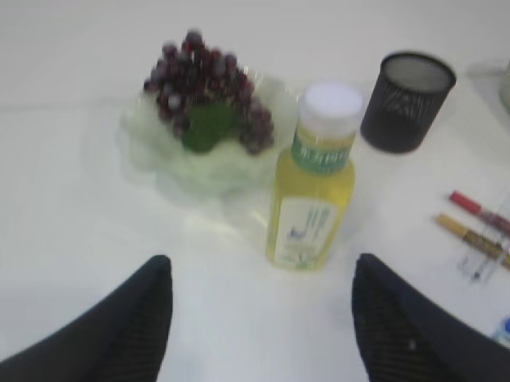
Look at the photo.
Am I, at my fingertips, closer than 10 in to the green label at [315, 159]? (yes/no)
yes

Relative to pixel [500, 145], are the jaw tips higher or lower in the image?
lower

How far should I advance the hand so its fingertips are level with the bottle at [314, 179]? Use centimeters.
15.6 cm

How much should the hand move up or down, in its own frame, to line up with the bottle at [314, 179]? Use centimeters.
down 2.7 cm

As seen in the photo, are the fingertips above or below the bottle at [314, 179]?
below

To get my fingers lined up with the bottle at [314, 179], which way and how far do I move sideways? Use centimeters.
right 3.8 cm

